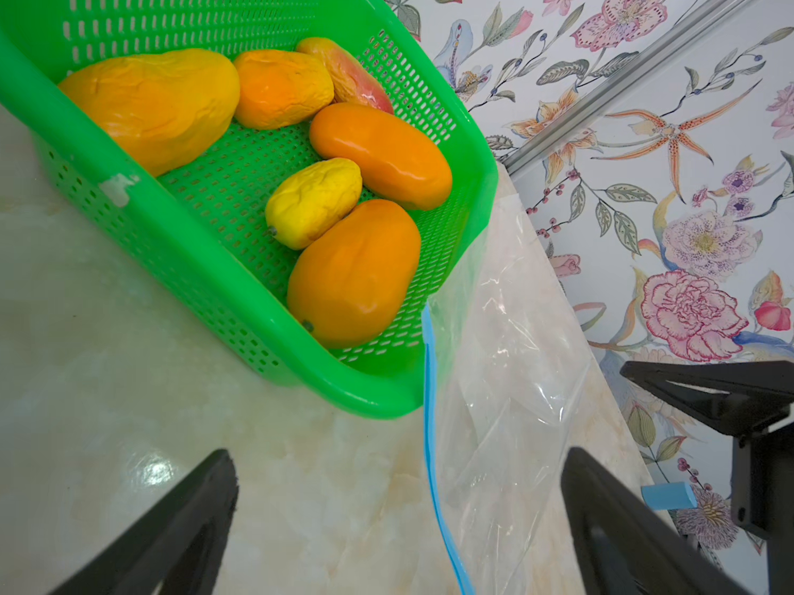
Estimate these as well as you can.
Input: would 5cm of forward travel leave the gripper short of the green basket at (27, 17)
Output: Yes
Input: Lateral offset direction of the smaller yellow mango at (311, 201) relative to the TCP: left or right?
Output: Left
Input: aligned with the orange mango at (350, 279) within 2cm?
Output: No
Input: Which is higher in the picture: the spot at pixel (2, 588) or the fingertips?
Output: The fingertips
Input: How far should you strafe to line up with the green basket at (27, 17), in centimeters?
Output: 15.4cm to the left
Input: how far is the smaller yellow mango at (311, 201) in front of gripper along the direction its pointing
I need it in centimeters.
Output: About 16.8cm
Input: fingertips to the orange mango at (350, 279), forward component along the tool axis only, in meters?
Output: About 0.122m
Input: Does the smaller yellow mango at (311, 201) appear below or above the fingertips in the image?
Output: Above
